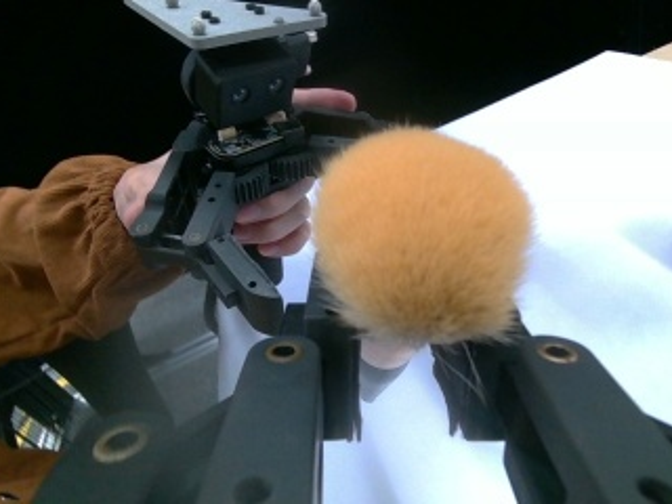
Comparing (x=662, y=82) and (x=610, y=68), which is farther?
(x=610, y=68)

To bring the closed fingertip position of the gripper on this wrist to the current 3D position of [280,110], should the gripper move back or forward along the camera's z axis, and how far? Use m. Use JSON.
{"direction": "forward", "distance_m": 0.117}

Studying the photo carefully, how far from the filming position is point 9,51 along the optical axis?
0.63 m

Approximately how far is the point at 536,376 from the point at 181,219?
17.5 cm

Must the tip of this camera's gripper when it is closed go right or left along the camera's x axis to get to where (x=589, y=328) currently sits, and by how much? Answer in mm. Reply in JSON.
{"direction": "right", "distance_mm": 131}

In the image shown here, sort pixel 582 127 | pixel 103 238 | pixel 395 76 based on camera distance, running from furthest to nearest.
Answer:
1. pixel 395 76
2. pixel 582 127
3. pixel 103 238

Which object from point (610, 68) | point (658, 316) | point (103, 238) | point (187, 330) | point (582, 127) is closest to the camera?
point (658, 316)

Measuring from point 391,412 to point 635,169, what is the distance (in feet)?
0.88

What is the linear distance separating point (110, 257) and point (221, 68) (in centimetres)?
15.9

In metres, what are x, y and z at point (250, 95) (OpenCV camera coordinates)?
(-0.038, -0.071, 0.209)

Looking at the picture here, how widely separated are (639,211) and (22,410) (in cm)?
171.3

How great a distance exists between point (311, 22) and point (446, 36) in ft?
2.08

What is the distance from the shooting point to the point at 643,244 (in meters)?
0.28

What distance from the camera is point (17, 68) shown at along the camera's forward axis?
0.64m

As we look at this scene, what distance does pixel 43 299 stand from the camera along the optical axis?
0.33 m

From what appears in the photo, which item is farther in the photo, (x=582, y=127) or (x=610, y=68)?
(x=610, y=68)

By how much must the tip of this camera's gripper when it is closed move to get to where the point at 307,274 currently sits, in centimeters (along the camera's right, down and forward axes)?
(-3.6, 1.2, 27.7)

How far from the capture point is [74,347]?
0.41 meters

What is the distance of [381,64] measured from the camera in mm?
747

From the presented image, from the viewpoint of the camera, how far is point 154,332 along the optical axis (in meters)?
1.59

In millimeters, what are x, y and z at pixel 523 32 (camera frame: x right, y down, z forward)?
(322, -375, 764)

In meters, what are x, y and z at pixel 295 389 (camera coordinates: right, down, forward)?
(-0.005, 0.019, 0.062)

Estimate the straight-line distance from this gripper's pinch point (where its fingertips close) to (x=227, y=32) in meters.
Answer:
0.13

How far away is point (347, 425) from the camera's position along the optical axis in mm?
81

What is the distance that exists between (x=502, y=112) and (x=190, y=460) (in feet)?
1.69

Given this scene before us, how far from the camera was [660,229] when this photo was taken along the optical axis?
289 millimetres

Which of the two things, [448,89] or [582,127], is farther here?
[448,89]
